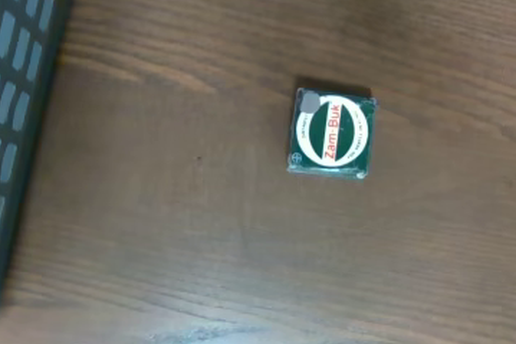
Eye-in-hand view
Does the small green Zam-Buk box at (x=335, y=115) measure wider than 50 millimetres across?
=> yes
